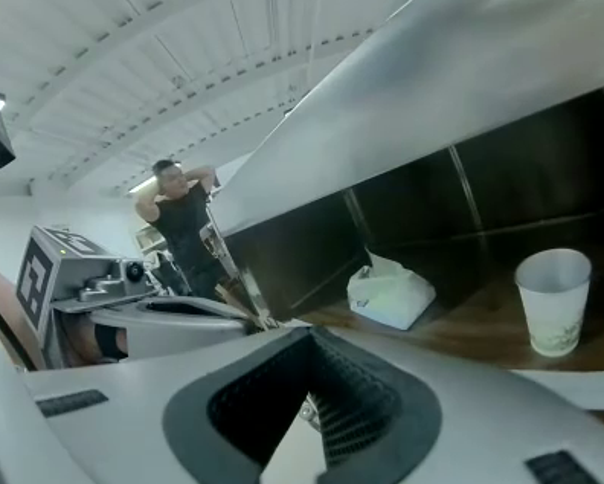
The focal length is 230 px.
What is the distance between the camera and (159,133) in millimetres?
2649

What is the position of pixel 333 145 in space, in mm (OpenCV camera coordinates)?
(24, -73, 164)

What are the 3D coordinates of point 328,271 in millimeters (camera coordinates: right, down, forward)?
(75, 83, 651)

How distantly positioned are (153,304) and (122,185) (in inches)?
175.68

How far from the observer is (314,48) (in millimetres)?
2170

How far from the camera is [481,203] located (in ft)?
1.376

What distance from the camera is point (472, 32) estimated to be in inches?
2.55

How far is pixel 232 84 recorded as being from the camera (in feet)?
7.670

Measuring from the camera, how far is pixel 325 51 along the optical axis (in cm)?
222.5

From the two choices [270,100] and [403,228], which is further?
[270,100]

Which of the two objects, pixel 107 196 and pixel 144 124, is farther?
pixel 107 196

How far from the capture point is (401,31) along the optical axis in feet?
0.286

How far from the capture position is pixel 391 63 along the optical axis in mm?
102

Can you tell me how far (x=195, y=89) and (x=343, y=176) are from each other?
9.887 feet

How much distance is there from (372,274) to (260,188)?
245 mm

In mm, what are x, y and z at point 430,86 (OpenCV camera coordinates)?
(68, -81, 94)

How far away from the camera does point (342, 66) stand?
0.124 metres

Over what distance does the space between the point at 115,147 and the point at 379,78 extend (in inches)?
142.76

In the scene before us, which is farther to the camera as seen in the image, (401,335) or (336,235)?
(336,235)

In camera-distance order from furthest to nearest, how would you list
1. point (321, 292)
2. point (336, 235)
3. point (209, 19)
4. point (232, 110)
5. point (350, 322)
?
point (232, 110) → point (209, 19) → point (336, 235) → point (321, 292) → point (350, 322)

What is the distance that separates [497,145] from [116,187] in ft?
15.600

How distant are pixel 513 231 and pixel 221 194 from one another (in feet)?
1.913

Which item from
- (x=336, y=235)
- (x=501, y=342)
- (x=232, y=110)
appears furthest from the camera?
(x=232, y=110)
